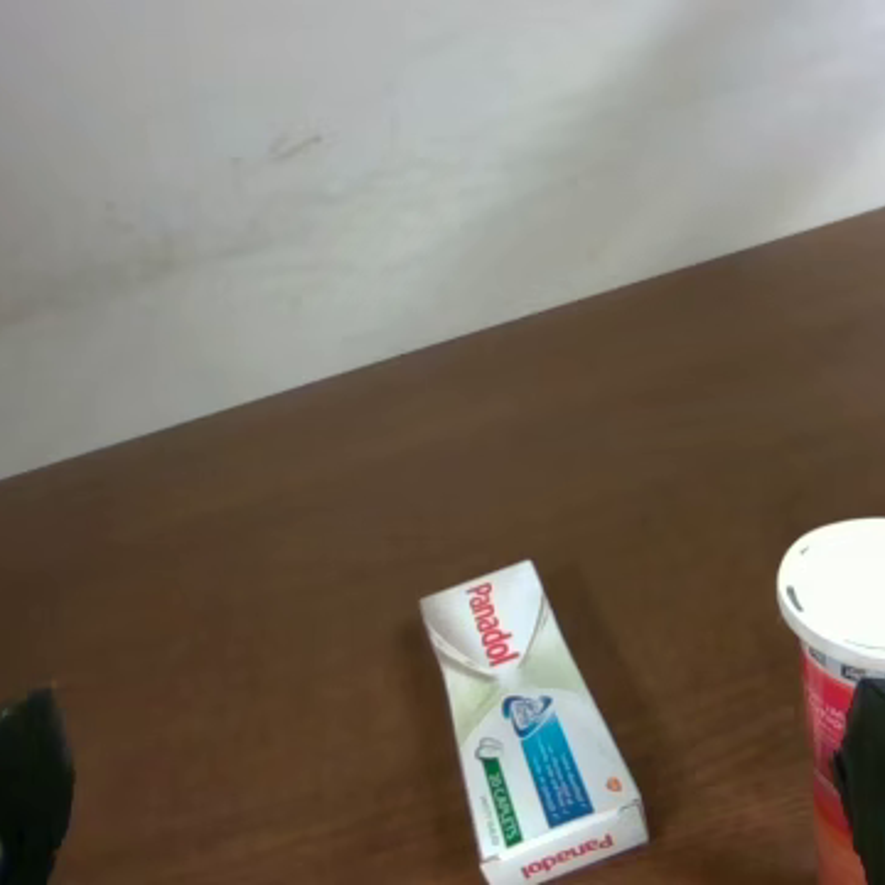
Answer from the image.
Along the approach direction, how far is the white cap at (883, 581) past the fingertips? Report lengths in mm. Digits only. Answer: 47
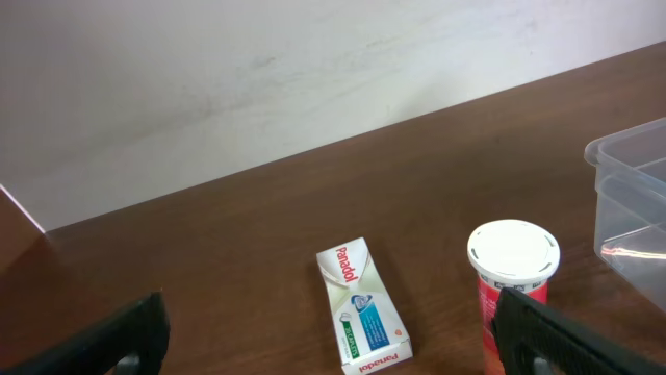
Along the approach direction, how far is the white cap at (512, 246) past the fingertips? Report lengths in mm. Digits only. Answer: 48
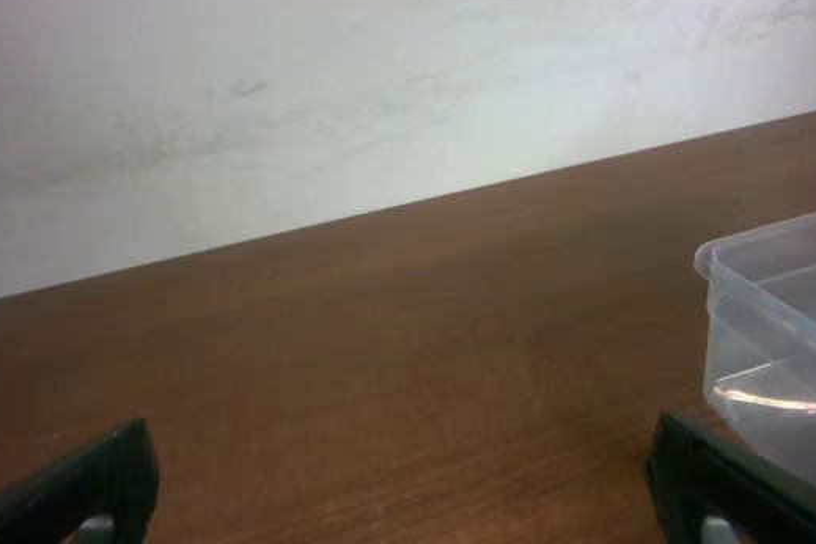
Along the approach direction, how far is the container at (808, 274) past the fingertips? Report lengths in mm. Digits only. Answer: 184
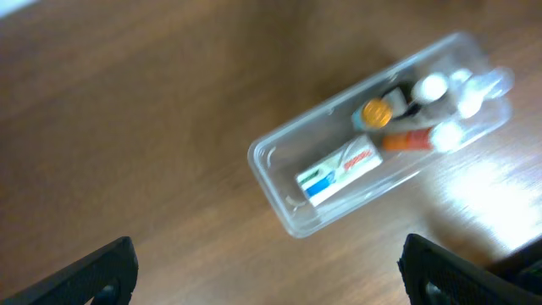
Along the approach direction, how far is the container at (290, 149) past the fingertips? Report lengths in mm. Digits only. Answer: 325
